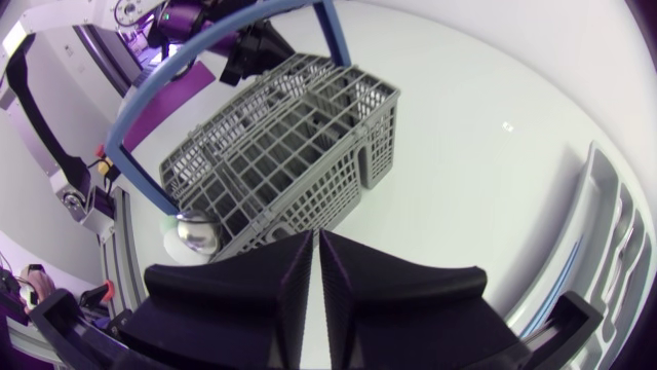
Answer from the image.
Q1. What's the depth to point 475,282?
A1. 0.037 m

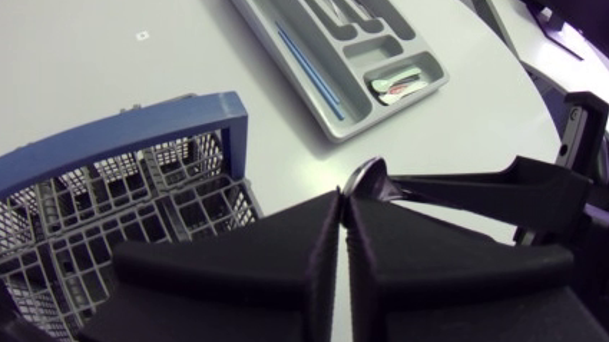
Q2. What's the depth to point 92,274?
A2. 0.177 m

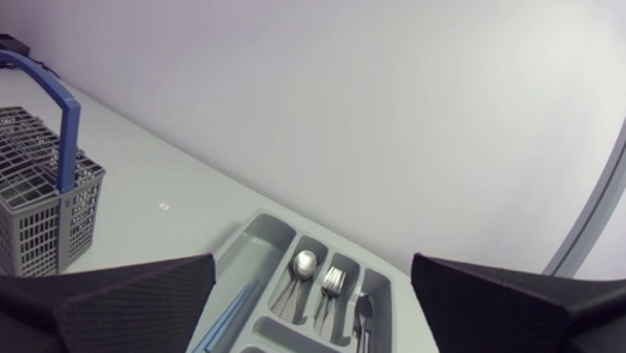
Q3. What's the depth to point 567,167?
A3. 0.682 m

